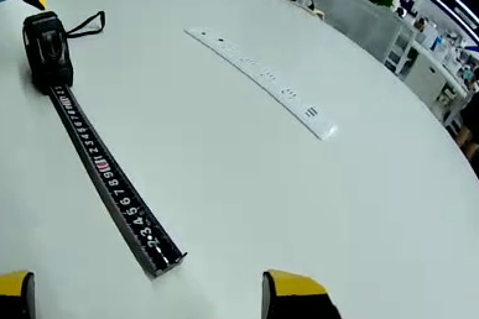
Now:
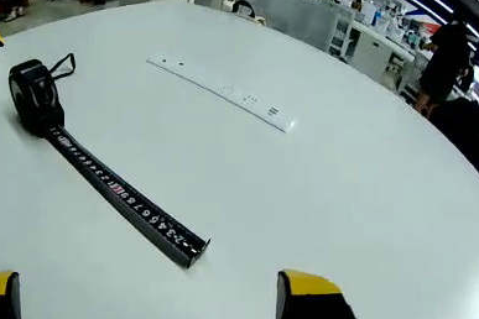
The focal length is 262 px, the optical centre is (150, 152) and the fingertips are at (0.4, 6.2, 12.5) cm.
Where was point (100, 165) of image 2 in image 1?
[94, 134]
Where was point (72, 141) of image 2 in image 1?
[73, 103]
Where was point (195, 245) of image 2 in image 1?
[169, 254]
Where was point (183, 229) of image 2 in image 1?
[161, 231]
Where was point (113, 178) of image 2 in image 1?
[102, 152]
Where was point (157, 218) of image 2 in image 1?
[136, 210]
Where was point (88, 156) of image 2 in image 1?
[85, 122]
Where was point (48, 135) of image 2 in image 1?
[52, 93]
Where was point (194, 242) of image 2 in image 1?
[169, 251]
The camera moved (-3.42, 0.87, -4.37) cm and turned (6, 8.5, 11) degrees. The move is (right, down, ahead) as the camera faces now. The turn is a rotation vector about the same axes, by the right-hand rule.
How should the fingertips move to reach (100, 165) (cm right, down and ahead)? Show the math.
Same point in image 1: (94, 134)
Lens distortion: small
Without the rotation = (94, 134) rotated by (-6, -8.5, -11) degrees = (52, 177)
Parallax in x = 52 - 100 = -48 px
Pixels from centre = 52 - 150 = -98 px
Depth = (focal length · move right - pixels from centre · move ahead) / parallax = (262 · (-3.42) - (-98) · (-4.37)) / (-48) = (-896.04 - 428.26) / (-48) = -1324.3 / (-48) = 27.6 cm
Right of the camera = (x - centre x) · depth / focal length = (100 - 150) · 27.6 / 262 = -5.3 cm
Down from the camera = (y - centre y) · depth / focal length = (165 - 152) · 27.6 / 262 = 1.4 cm
Offset = (right, down, depth) - fingertips = (-5.3, 1.4, 27.6) - (0.4, 6.2, 12.5) = (-5.7, -4.8, 15.1) cm
Is that point where the fingertips would close? no
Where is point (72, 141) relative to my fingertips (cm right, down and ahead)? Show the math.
Same point in image 1: (73, 103)
Lens distortion: small
Without the rotation = (73, 103) rotated by (-6, -8.5, -11) degrees = (24, 149)
Parallax in x = 24 - 72 = -48 px
Pixels from centre = 24 - 150 = -126 px
Depth = (focal length · move right - pixels from centre · move ahead) / parallax = (262 · (-3.42) - (-126) · (-4.37)) / (-48) = (-896.04 - 550.62) / (-48) = -1446.66 / (-48) = 30.1 cm
Right of the camera ≈ -9.3 cm
Down from the camera ≈ -1.3 cm
Offset = (right, down, depth) - fingertips = (-9.3, -1.3, 30.1) - (0.4, 6.2, 12.5) = (-9.7, -7.5, 17.6) cm
Is that point where the fingertips would close? no
